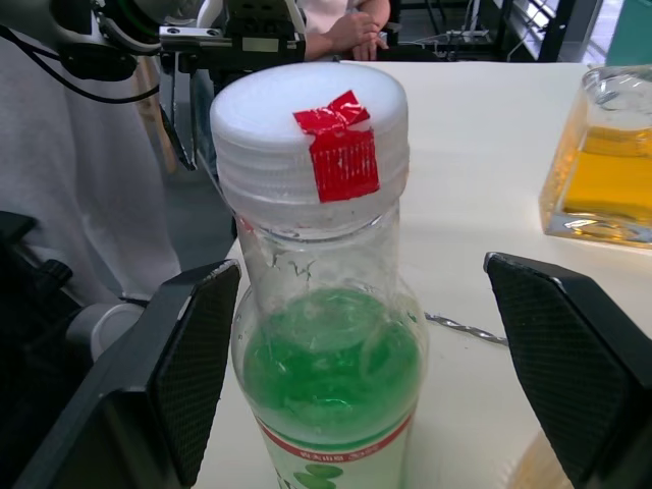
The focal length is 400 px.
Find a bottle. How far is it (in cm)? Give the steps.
Position in the image: (596, 196)
Opposite edges: (595, 69), (595, 239)
Apparent span = 239 - 69 = 170 px
Actual span ≈ 12.5 cm
Distance = focal length * actual span / apparent span = 400 * 12.5 / 170 = 29.4 cm
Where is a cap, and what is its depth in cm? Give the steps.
Position in the image: (266, 165)
Opposite edges: (216, 150), (407, 141)
Apparent span = sqrt((407 - 216)^2 + (150 - 141)^2) = 191 px
Actual span ≈ 3.4 cm
Distance = focal length * actual span / apparent span = 400 * 3.4 / 191 = 7.1 cm
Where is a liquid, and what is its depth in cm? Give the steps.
Position in the image: (331, 369)
Opposite edges: (243, 369), (420, 369)
Apparent span = 420 - 243 = 177 px
Actual span ≈ 5.1 cm
Distance = focal length * actual span / apparent span = 400 * 5.1 / 177 = 11.5 cm
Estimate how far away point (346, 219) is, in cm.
7.1
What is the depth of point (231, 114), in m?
0.070
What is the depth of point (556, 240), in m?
0.316
